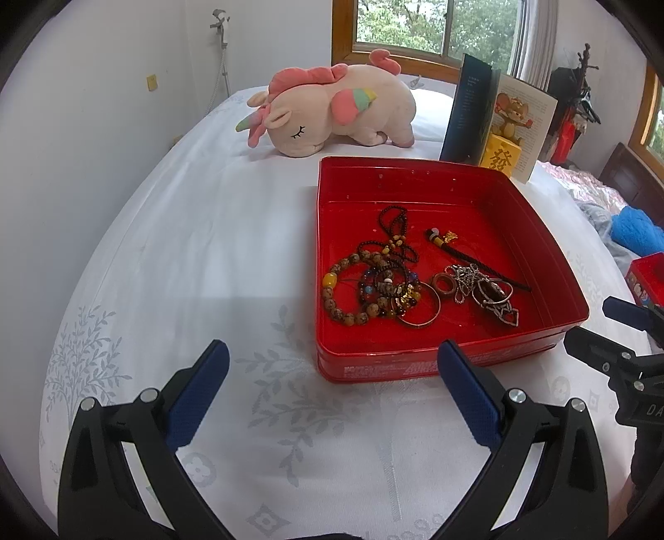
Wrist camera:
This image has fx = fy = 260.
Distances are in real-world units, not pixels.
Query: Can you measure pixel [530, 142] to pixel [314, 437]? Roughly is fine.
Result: approximately 55 centimetres
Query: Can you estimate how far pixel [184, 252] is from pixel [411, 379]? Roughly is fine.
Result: approximately 29 centimetres
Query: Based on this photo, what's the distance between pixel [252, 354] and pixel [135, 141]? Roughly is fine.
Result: approximately 132 centimetres
